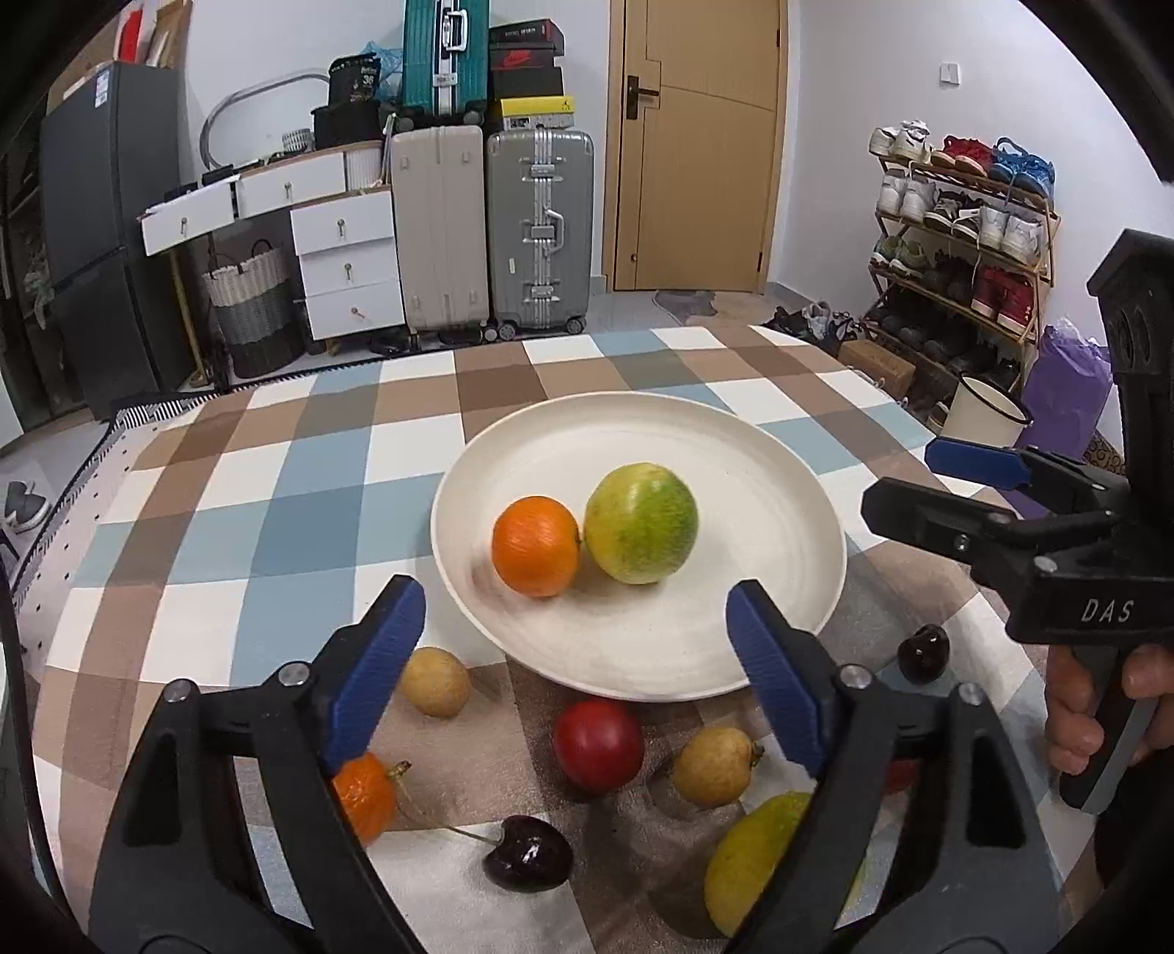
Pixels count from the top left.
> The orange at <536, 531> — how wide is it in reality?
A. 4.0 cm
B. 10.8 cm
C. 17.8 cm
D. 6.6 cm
A. 4.0 cm
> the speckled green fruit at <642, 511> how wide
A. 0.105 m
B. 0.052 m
B. 0.052 m
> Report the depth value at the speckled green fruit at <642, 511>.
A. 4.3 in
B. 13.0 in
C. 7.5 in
C. 7.5 in
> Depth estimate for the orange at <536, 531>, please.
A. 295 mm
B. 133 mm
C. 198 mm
C. 198 mm
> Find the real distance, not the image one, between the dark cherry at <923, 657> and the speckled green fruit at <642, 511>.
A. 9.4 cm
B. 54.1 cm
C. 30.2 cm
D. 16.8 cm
D. 16.8 cm
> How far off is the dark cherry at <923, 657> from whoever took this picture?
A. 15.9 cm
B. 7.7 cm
A. 15.9 cm
